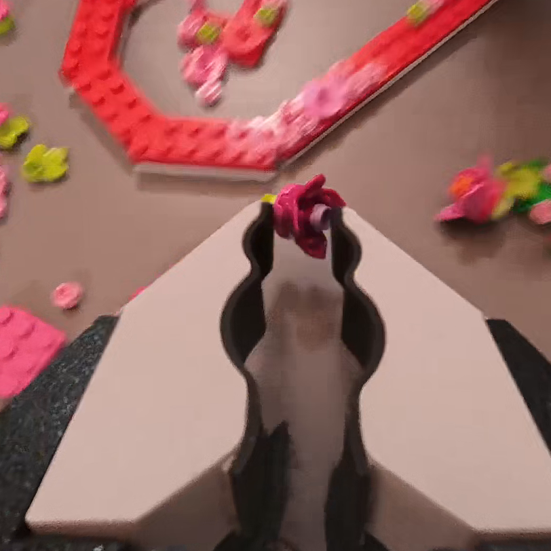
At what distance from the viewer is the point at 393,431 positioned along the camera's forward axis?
0.245 feet

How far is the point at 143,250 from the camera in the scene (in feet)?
0.598

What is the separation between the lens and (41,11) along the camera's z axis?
21.9 centimetres

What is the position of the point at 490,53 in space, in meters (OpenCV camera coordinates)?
(0.083, -0.085, 0.203)

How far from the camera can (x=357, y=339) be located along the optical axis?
107 mm

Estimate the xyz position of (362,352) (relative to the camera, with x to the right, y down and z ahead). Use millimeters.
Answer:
(18, 15, 106)

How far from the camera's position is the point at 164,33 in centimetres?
21.3

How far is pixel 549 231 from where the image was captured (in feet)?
0.585

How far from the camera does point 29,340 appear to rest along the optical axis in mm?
167

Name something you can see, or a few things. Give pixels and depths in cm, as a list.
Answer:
- dark magenta plastic rose (305,214): 14.5 cm

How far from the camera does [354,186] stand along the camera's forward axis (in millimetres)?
187
